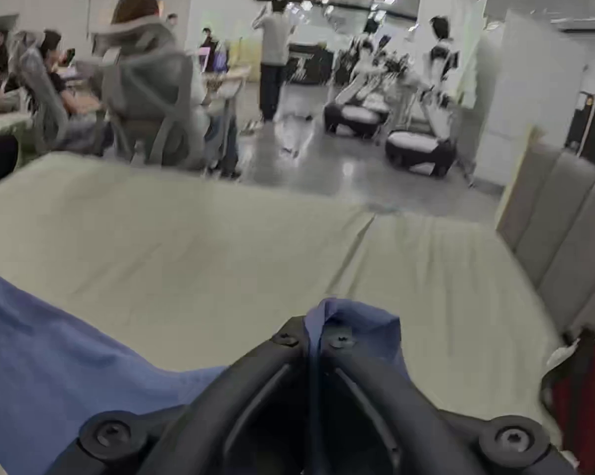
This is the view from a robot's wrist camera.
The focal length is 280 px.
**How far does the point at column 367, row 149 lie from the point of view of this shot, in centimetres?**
298.5 cm

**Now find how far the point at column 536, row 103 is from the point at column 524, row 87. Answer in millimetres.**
207 mm

